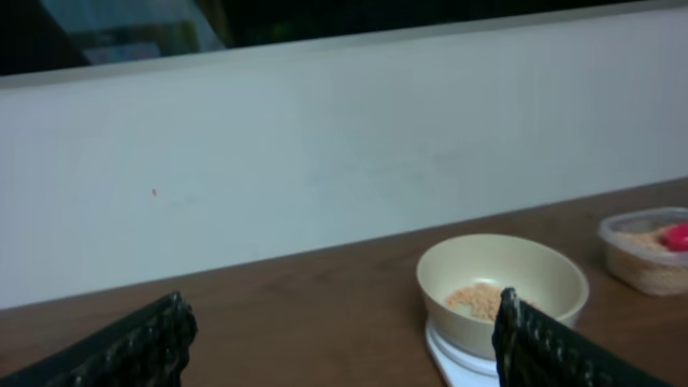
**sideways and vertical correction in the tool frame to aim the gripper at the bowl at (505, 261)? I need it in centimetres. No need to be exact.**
right: 20 centimeters, down: 20 centimeters

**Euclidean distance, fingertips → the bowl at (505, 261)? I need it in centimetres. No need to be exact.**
41 centimeters

